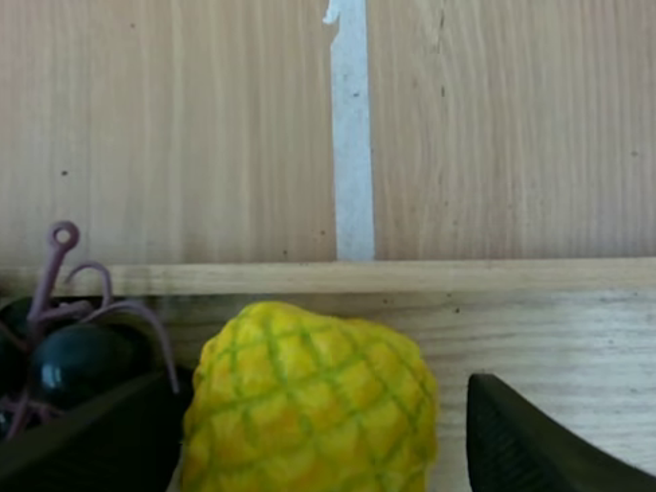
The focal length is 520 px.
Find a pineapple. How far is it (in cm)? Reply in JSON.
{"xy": [312, 414], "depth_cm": 10.0}
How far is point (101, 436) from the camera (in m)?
0.088
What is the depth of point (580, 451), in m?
0.077
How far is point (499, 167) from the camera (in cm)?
16.4
